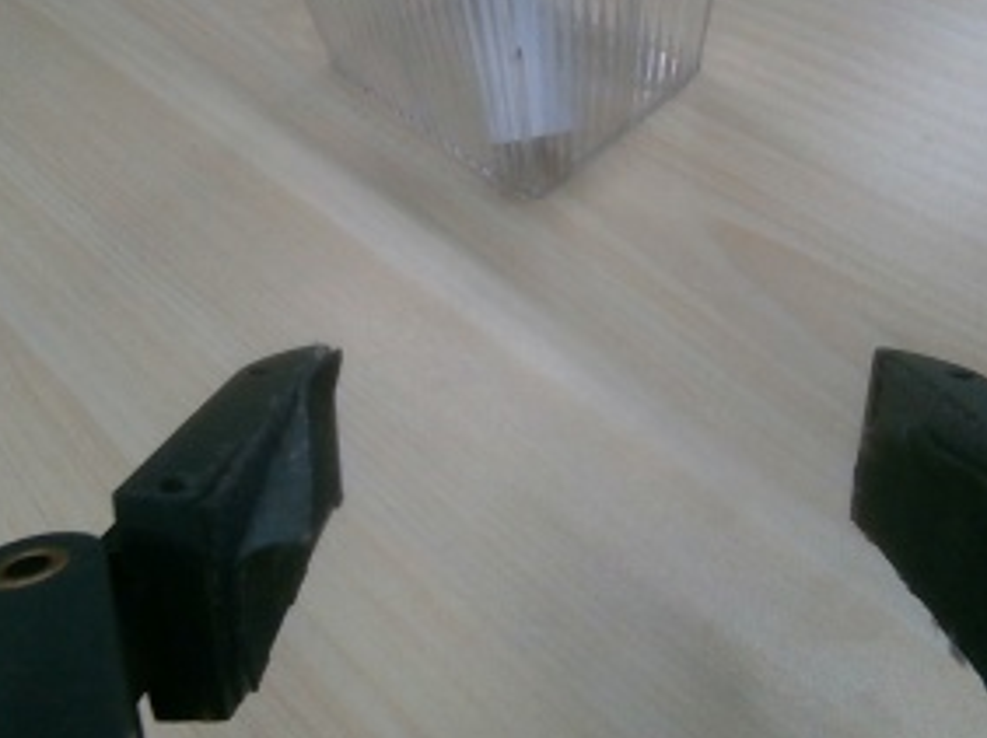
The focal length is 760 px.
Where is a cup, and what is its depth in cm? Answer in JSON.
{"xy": [502, 40], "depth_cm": 17.0}
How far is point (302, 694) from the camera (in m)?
0.15
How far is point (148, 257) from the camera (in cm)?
21.8
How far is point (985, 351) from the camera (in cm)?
18.2
